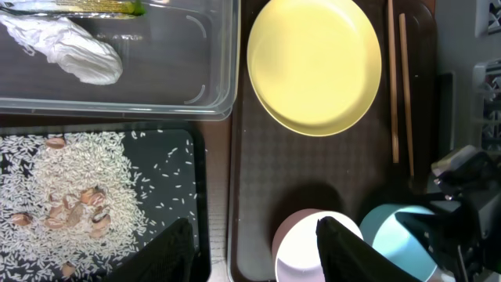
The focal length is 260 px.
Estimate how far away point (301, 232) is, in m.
0.338
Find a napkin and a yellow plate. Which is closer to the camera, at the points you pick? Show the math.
Napkin: pixel (69, 51), depth ≈ 23.9 cm
Yellow plate: pixel (315, 64), depth ≈ 33.5 cm
Depths: 23.9 < 33.5
Closer: napkin
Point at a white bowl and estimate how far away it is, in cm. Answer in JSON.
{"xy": [301, 250], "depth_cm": 34.0}
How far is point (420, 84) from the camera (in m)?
0.380
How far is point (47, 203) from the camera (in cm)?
26.1
